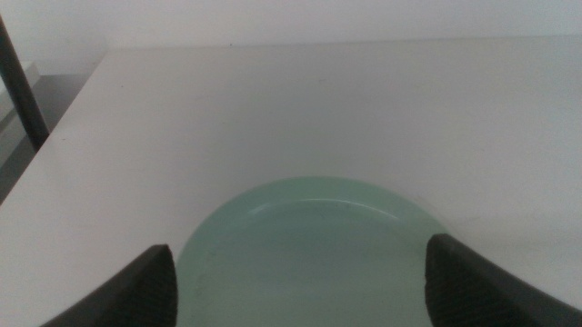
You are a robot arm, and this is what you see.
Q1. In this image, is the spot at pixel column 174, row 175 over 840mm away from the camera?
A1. Nope.

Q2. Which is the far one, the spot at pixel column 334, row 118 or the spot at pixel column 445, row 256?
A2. It's the spot at pixel column 334, row 118.

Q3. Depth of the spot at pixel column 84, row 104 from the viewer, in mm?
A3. Looks like 469mm.

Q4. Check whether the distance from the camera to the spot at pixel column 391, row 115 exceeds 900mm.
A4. Nope.

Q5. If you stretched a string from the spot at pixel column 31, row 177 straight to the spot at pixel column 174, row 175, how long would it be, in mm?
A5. Estimated: 124mm.

